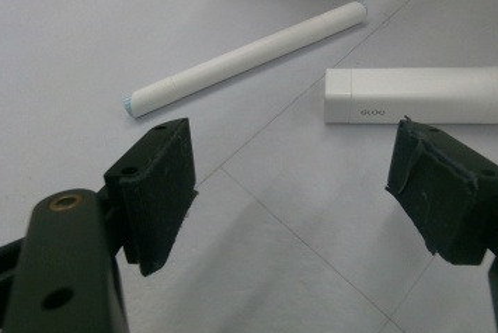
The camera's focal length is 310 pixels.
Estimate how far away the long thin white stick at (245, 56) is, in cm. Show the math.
Real size ≈ 1.4 cm
Endpoints: (241, 46), (250, 69)
Size in pixels = sqrt((250 - 241)^2 + (69 - 46)^2) = 25 px
Distance = focal length * real size / size in pixels = 310 * 1.4 / 25 = 17.4 cm
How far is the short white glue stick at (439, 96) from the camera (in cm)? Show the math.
Real size ≈ 2.4 cm
Endpoints: (439, 68), (439, 122)
Size in pixels = 122 - 68 = 54 px
Distance = focal length * real size / size in pixels = 310 * 2.4 / 54 = 13.8 cm
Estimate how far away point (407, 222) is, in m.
0.122
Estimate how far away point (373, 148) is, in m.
0.140
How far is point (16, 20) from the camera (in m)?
0.230
